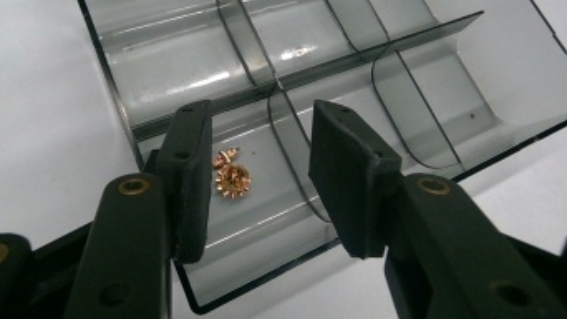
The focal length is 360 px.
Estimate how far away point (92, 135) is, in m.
0.15
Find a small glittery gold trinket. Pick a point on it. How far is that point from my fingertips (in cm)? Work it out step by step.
Where the fingertips would meet: at (269, 134), depth ≈ 11.2 cm
Small glittery gold trinket: at (232, 181), depth ≈ 14.9 cm
Ahead = object depth − fingertip depth = 14.9 − 11.2 = 3.7 cm
Right of the fingertips ≈ -1.2 cm
Down from the fingertips ≈ 2.0 cm
Straight-line distance = √(ahead² + right² + down²) = √(3.7² + (-1.2)² + 2.0²) = 4.4 cm
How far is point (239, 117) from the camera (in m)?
0.16
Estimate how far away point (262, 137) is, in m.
0.16
